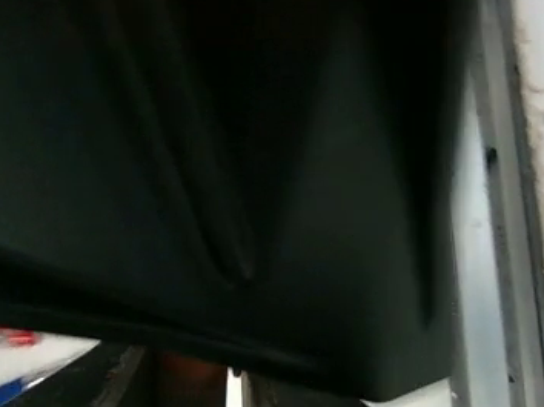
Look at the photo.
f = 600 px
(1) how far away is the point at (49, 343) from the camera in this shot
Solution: 0.280 meters
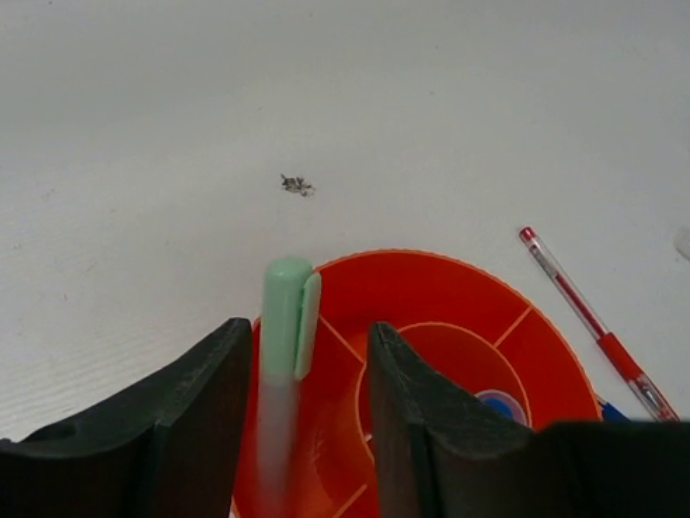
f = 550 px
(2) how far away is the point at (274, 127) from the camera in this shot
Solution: 0.375 meters
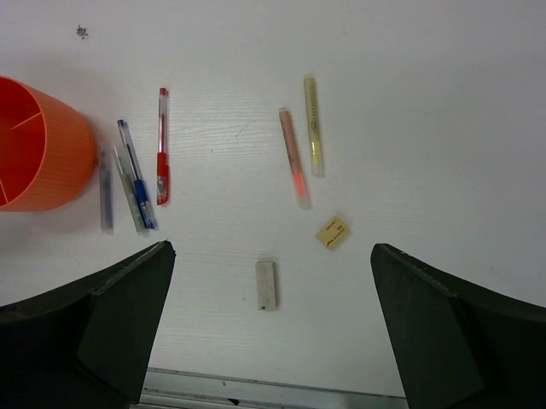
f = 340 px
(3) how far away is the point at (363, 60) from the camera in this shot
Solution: 0.384 meters
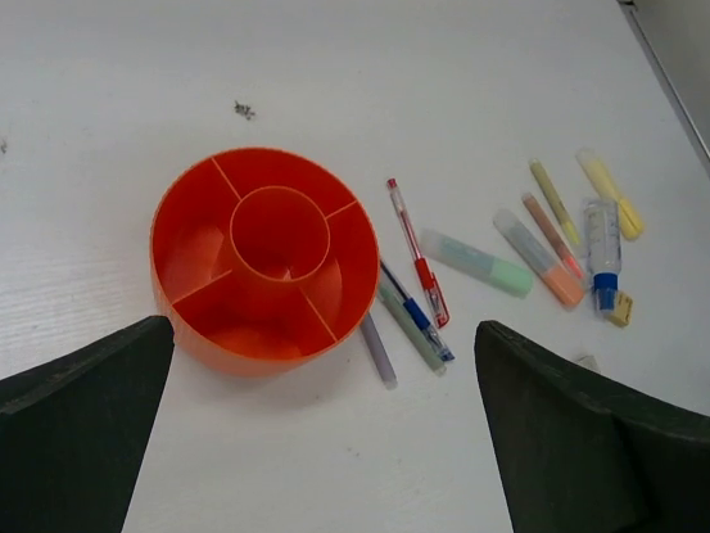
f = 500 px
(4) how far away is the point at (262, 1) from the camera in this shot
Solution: 0.510 meters
